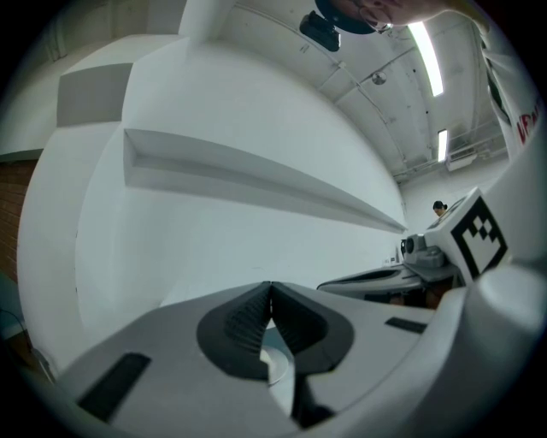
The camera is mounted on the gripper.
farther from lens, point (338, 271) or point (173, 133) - Point (338, 271).
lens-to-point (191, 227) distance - 0.441 meters.
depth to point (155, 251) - 0.356 meters.
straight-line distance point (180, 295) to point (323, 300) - 0.519 meters.
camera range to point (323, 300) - 0.071 meters.
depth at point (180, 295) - 0.364 meters.
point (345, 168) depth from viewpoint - 0.891 meters.
